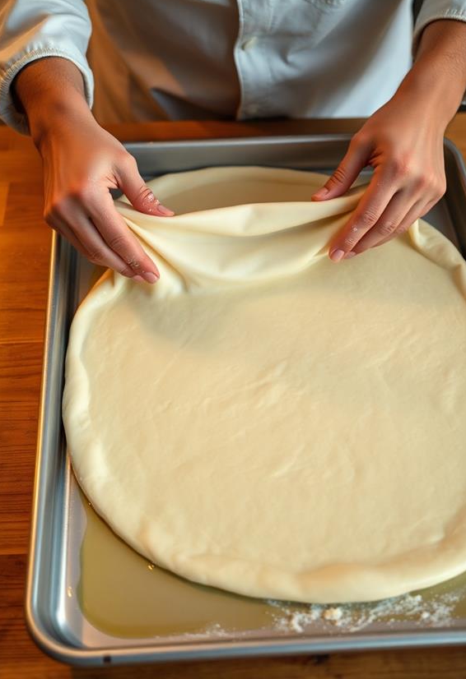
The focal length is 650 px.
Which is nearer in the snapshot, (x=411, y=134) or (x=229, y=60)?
(x=411, y=134)

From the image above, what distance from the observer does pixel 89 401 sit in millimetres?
823

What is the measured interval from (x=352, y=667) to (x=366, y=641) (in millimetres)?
80

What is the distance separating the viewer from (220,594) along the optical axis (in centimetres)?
69

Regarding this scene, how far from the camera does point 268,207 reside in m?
0.86

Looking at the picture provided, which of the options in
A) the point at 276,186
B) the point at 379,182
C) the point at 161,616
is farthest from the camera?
the point at 276,186

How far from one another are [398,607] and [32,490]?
43 centimetres

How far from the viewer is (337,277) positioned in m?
0.92

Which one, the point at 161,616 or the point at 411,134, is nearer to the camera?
the point at 161,616

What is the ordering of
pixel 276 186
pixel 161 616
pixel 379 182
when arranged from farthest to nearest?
1. pixel 276 186
2. pixel 379 182
3. pixel 161 616

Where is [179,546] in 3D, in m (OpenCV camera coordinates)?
(-0.06, 0.23, 0.71)

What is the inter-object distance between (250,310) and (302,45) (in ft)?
1.52

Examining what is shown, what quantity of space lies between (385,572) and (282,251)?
44cm

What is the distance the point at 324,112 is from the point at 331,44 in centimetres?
13

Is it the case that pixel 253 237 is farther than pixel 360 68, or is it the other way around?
pixel 360 68

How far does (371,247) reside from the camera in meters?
0.88

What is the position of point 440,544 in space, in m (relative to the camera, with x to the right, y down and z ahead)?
(0.22, 0.22, 0.69)

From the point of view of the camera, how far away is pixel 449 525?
0.71 metres

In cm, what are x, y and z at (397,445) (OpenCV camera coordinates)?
(19, 13, 76)

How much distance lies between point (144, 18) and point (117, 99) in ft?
0.85

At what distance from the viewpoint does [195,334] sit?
34.5 inches

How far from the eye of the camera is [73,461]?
0.78 metres

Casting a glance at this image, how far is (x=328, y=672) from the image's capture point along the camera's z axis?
26.2 inches
